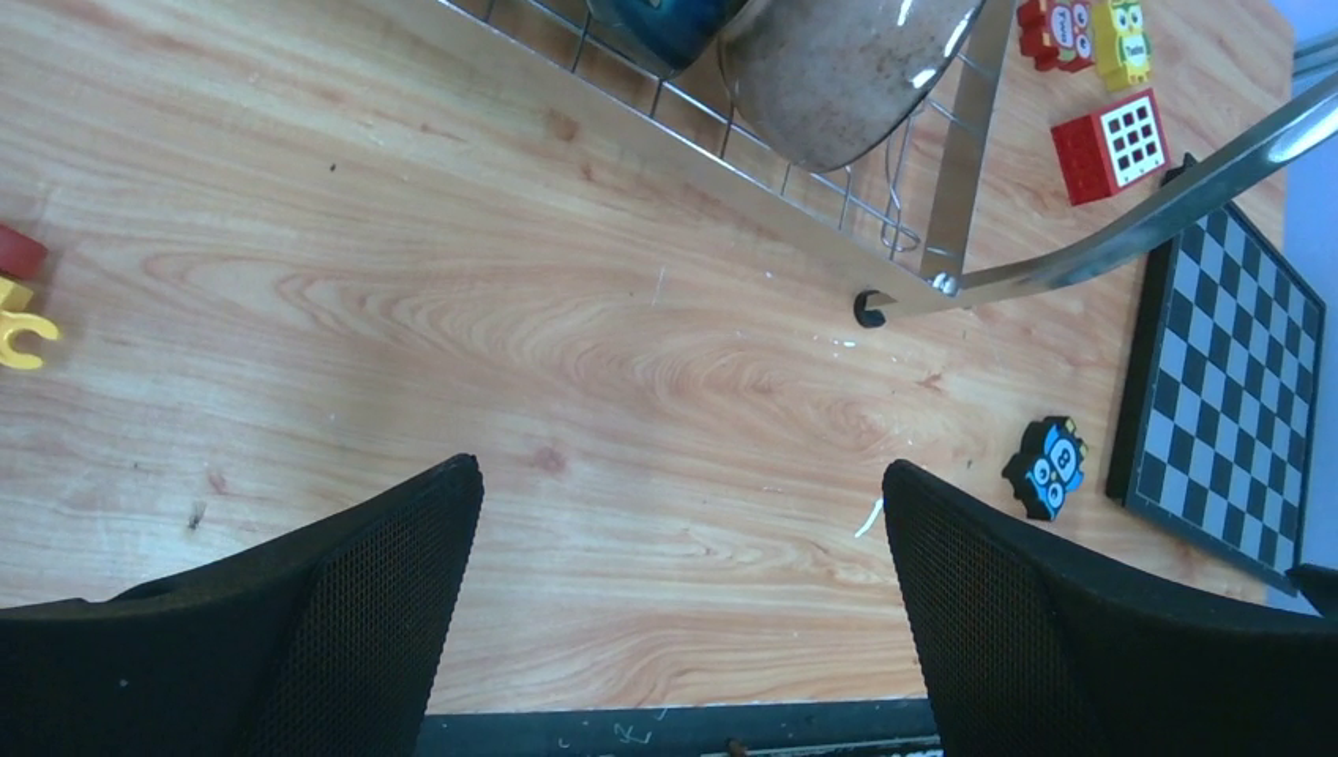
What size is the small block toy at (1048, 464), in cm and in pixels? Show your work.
True size: about 7.1 cm
Edge pixels: (1025, 506), (1072, 422)
Size in pixels = sqrt((1072 - 1025)^2 + (506 - 422)^2) = 96 px
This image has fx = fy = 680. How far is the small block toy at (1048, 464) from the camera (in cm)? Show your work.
Depth = focal length * true size / size in pixels = 680 * 7.1 / 96 = 50.3 cm
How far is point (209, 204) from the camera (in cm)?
25.8
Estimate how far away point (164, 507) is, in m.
0.249
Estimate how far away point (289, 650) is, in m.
0.078
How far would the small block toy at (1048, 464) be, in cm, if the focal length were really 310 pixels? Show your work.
Depth = focal length * true size / size in pixels = 310 * 7.1 / 96 = 22.9 cm
